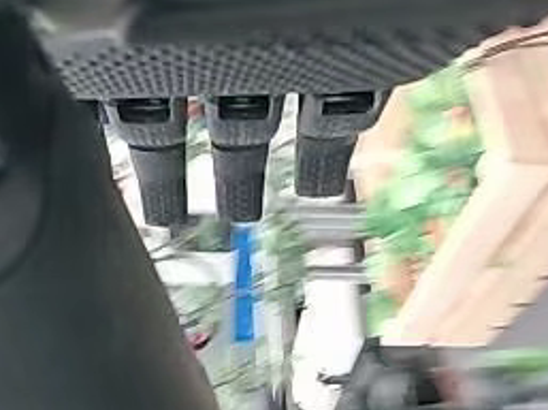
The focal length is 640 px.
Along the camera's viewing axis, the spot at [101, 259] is 2.4 inches out.
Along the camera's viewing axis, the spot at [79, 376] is 2.4 inches out.
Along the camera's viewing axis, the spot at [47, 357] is 2.3 inches out.
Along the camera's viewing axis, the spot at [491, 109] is 25.6 inches out.
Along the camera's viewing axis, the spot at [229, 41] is 2.4 inches out.
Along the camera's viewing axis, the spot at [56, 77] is 2.4 inches out.
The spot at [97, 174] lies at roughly 2.5 inches from the camera.
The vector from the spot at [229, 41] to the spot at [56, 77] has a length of 0.7 inches.
